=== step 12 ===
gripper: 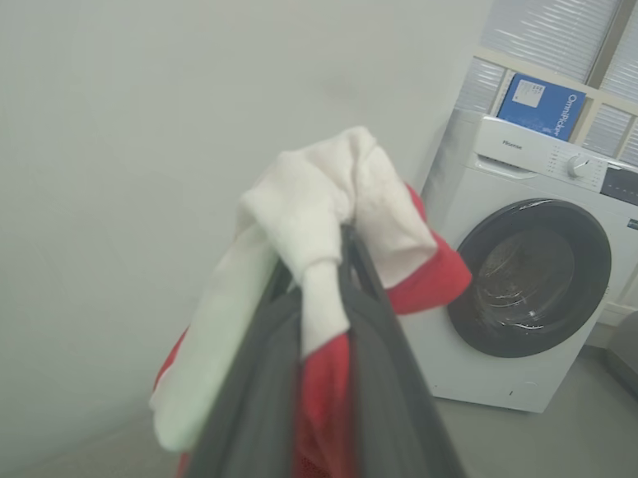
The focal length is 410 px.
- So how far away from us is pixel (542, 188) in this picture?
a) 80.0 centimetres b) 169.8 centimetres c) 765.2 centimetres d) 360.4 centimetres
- a
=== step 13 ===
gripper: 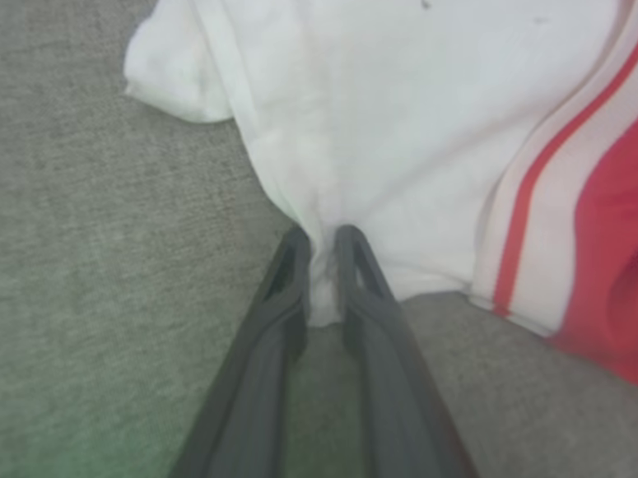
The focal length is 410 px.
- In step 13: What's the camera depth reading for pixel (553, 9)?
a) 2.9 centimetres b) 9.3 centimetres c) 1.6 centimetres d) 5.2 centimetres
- b
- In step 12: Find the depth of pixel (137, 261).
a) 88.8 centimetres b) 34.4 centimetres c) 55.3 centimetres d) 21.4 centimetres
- c
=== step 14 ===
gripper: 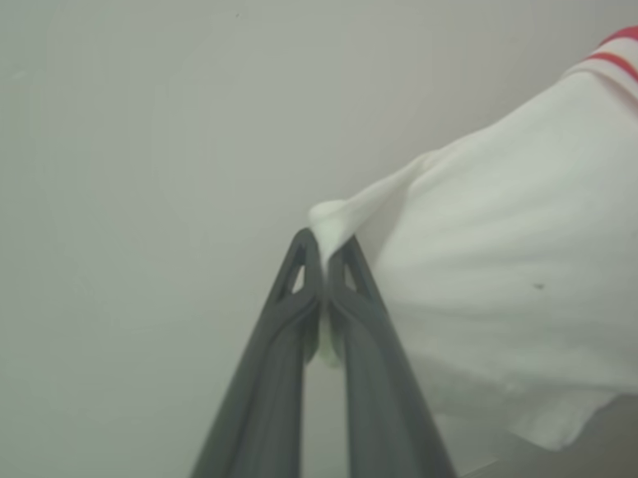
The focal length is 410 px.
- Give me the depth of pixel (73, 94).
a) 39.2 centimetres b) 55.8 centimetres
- a
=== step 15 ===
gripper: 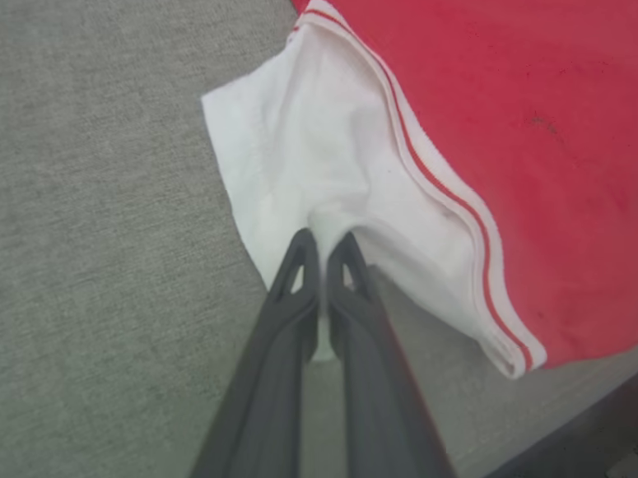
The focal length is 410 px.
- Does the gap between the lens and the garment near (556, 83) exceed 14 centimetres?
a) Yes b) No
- a
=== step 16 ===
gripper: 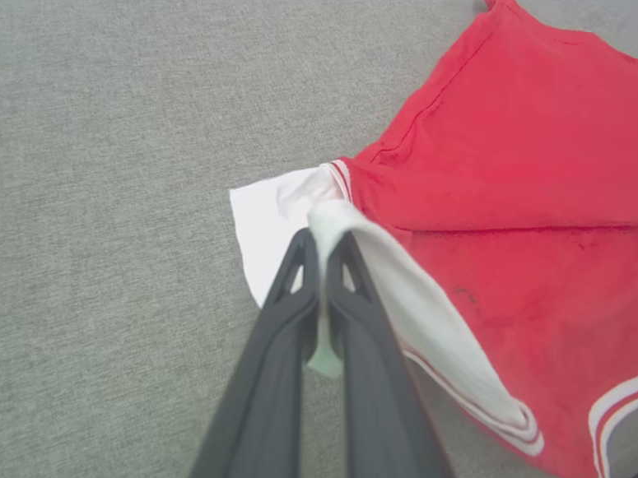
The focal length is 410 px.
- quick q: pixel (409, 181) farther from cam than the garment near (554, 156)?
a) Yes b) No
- b
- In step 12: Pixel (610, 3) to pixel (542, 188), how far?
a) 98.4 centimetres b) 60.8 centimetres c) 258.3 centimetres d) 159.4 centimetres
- a
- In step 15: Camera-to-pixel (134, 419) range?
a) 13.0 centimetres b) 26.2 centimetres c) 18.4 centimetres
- a
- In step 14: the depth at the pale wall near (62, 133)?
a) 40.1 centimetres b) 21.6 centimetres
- a
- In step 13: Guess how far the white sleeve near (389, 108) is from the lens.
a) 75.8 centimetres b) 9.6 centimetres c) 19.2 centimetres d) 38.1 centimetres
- b
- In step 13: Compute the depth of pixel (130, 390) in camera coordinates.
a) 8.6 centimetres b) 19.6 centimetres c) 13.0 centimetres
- a
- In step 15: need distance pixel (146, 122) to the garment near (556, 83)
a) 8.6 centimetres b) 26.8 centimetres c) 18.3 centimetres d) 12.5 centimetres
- c
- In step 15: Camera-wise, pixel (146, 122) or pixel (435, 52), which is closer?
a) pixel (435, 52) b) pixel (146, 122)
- b
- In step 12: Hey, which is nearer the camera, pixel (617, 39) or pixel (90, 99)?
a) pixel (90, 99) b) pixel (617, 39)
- a
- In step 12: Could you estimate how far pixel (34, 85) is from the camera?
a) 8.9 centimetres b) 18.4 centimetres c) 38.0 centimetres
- c
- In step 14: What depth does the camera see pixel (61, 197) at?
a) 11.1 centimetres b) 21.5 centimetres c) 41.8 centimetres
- c
